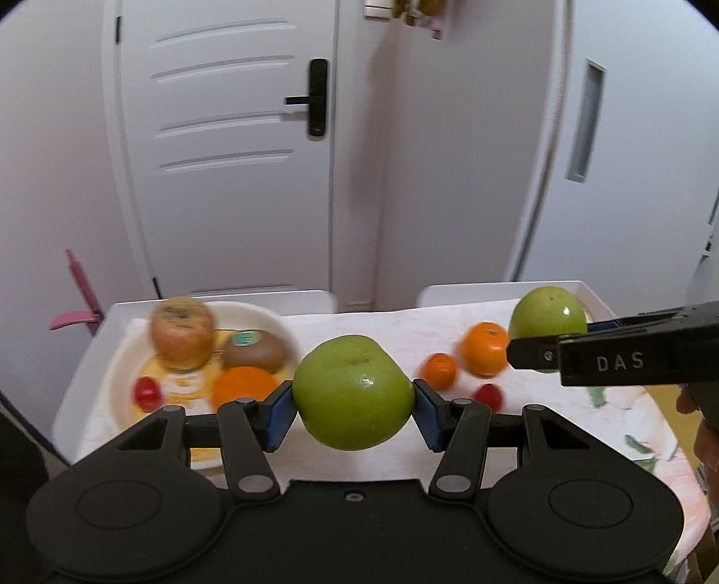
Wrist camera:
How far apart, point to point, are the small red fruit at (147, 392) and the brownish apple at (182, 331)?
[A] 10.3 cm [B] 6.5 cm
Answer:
B
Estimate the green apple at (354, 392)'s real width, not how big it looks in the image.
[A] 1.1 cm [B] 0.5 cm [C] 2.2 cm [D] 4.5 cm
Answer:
D
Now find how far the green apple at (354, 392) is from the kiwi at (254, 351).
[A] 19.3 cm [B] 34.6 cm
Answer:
A
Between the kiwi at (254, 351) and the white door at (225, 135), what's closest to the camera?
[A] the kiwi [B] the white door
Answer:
A
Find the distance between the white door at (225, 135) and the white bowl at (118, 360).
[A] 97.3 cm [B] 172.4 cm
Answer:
A
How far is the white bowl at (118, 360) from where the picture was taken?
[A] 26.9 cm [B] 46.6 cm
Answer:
A
